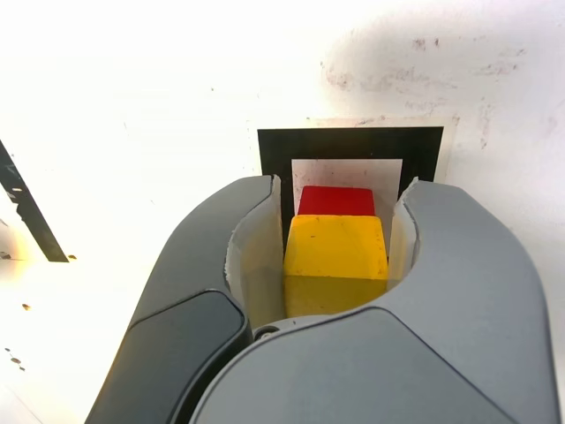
For this image, is the red cube at (335, 200) less than 4.9 inches away from the camera? -> no
How far away from the viewer does the spot at (156, 176) sit? -> 8.6 inches, roughly.
Which one is closer up, the spot at (49, 298) or the spot at (525, 46)? -> It looks like the spot at (525, 46) is nearer.
